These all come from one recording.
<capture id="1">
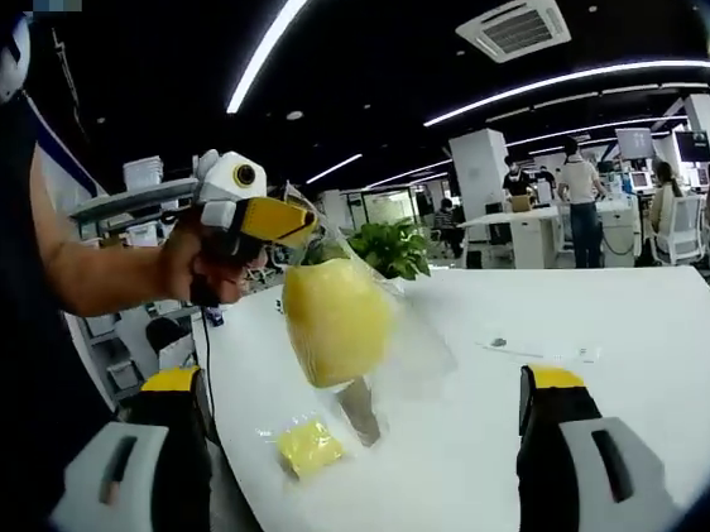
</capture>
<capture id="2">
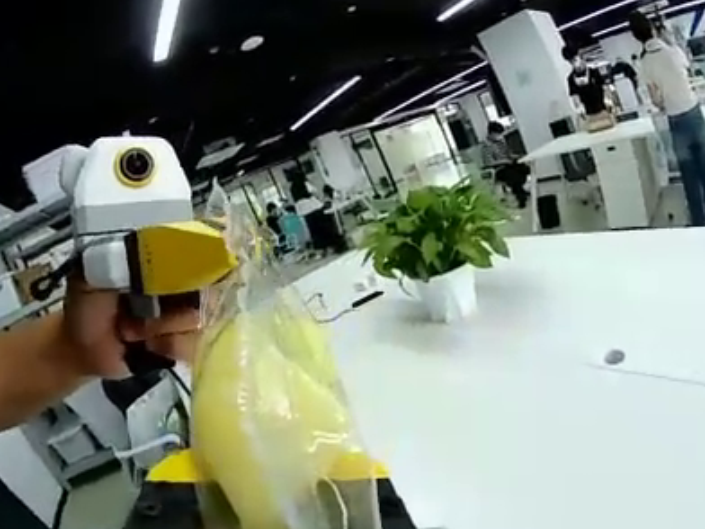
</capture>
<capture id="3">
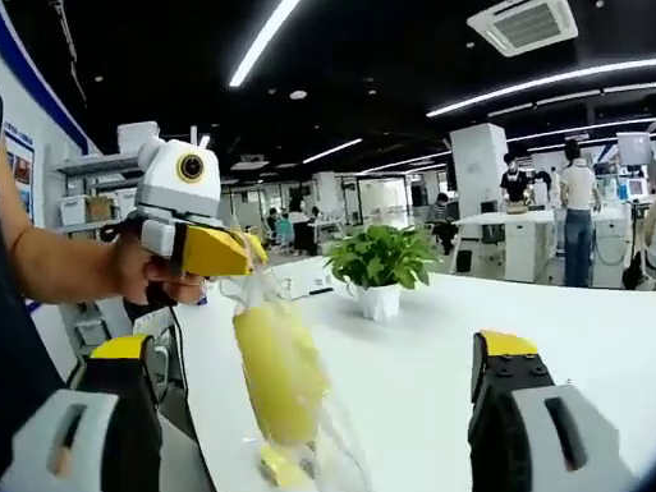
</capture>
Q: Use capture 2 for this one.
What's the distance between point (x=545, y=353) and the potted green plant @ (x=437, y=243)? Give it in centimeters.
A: 31.9
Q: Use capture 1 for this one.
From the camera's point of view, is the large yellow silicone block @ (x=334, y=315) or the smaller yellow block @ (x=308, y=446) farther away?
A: smaller yellow block
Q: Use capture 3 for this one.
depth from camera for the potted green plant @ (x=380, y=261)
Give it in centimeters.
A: 81.8
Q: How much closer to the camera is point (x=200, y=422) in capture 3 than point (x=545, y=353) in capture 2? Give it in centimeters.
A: 19.2
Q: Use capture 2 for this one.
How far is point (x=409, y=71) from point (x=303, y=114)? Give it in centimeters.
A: 181.3
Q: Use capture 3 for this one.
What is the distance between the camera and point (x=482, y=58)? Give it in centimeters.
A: 212.7
